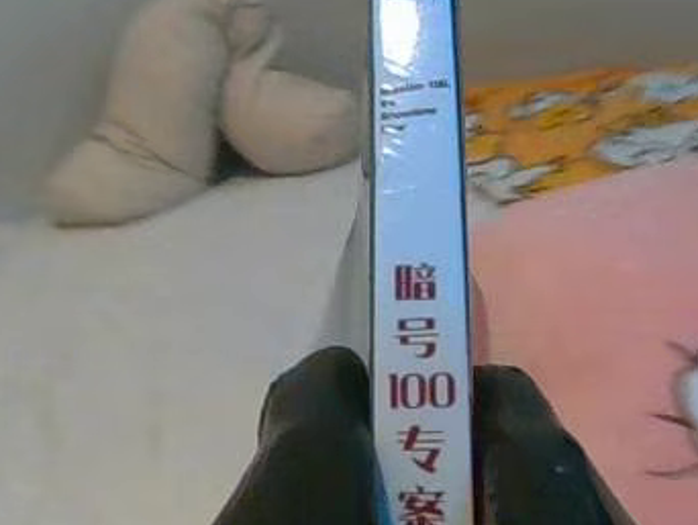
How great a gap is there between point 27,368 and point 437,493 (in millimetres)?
761

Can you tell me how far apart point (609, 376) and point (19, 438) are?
1.598 feet

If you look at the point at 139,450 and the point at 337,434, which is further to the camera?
the point at 139,450

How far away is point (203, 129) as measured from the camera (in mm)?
1226

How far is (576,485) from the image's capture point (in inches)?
2.73

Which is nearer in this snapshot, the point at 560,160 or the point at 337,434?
the point at 337,434

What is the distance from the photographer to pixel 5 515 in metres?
0.548

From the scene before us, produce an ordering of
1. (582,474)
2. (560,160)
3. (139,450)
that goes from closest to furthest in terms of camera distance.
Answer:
(582,474)
(139,450)
(560,160)

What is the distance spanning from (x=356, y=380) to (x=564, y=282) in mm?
349

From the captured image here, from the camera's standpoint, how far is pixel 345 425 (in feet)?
0.263

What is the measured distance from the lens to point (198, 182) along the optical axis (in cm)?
123.8

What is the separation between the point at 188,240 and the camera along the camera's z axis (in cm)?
101.6

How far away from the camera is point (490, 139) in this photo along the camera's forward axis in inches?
45.19

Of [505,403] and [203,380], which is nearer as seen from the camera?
[505,403]

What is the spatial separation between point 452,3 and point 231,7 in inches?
45.15

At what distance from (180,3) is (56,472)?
795 mm

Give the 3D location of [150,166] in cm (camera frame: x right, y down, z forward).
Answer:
(-28.4, -13.5, 119.6)

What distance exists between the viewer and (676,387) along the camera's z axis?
32.4 centimetres

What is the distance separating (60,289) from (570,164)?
60.8 centimetres

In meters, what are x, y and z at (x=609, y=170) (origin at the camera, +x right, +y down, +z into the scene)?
(0.289, -0.101, 0.937)

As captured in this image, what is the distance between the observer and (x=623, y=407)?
323mm

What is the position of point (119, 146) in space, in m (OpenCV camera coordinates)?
(-0.330, -0.165, 1.205)

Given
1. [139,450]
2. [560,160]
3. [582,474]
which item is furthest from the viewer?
[560,160]
